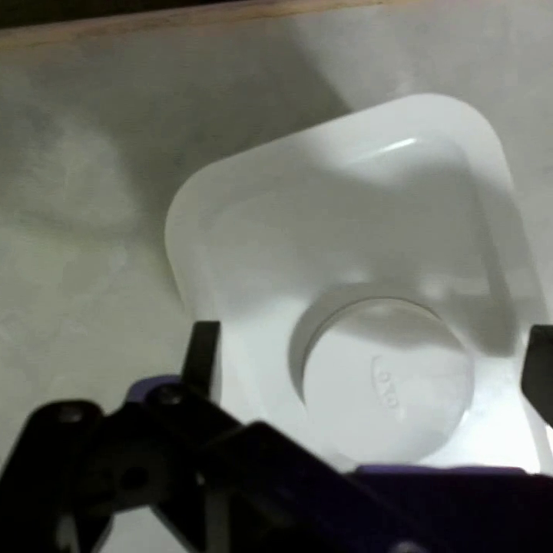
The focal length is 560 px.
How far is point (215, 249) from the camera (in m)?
0.176
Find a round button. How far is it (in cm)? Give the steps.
Position in the image: (387, 384)
Opposite edges: (319, 335), (453, 431)
Apparent span = sqrt((453 - 319)^2 + (431 - 335)^2) = 165 px
Real span ≈ 5.1 cm
Distance = focal length * real span / apparent span = 560 * 5.1 / 165 = 17.3 cm
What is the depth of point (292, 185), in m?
0.171
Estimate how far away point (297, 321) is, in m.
0.180
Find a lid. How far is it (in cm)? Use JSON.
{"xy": [349, 208], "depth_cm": 17.2}
